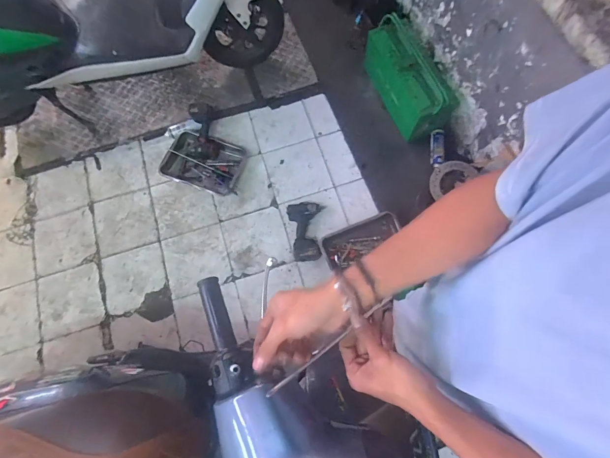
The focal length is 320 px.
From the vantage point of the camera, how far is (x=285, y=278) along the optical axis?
5.054 feet

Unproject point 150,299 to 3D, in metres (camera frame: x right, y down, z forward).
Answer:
(-0.720, 0.329, 1.507)

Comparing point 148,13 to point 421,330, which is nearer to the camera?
point 421,330

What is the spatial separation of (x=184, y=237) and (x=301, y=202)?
1.982 ft

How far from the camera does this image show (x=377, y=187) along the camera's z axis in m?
1.650

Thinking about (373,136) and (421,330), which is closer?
(421,330)

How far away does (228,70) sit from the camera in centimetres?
181.5

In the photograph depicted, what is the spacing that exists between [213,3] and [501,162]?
1395 millimetres

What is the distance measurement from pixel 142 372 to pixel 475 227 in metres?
0.963

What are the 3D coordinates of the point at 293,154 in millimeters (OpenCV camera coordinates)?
(-62, -399, 1741)

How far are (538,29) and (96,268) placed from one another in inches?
80.90

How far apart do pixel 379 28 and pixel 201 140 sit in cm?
105.5

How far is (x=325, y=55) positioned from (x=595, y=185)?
187.1 cm

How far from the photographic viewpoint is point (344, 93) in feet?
6.107

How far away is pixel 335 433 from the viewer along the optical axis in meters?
0.426

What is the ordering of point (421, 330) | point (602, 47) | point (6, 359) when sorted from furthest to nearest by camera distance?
point (6, 359), point (602, 47), point (421, 330)

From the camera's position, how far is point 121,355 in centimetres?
106.5

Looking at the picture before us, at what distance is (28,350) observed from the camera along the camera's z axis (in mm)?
1465

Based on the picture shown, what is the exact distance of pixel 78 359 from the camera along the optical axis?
1.444m

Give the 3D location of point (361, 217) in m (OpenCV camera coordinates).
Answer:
(0.274, -0.053, 1.559)

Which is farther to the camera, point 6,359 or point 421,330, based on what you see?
point 6,359

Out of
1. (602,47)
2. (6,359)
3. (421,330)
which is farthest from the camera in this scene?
(6,359)

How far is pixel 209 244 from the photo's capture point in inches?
62.13
